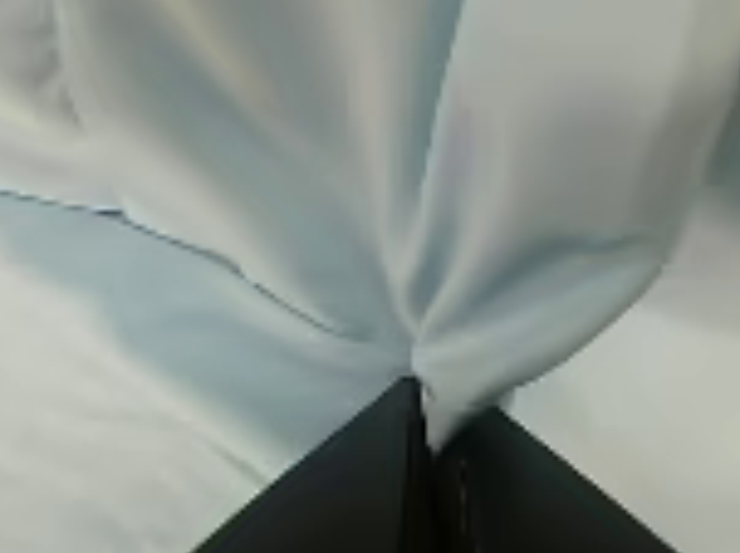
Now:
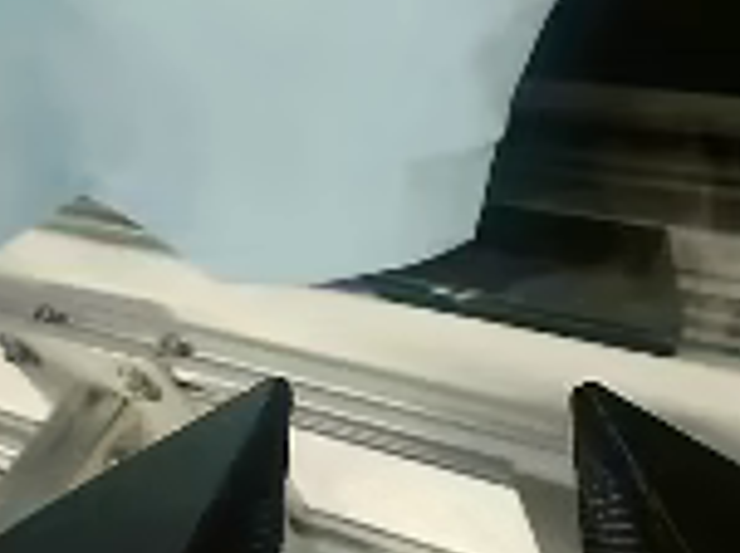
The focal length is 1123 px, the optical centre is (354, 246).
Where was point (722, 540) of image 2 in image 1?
on the gripper
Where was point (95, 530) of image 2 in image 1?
on the gripper
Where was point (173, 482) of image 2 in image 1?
on the gripper
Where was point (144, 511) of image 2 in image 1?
on the gripper
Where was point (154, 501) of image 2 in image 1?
on the gripper
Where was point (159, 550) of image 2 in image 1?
on the gripper
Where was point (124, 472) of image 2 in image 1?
on the gripper
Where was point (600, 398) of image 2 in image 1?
on the gripper
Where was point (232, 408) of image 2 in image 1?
on the gripper
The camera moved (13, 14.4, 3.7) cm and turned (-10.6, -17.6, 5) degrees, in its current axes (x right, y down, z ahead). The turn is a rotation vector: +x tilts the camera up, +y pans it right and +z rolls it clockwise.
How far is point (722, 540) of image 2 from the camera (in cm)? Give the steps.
Same point in image 1: it moves with the camera, so can't triangulate
Depth by eye ≈ 11.1 cm
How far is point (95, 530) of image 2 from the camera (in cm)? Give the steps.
Same point in image 1: it moves with the camera, so can't triangulate
Depth by eye ≈ 11.1 cm
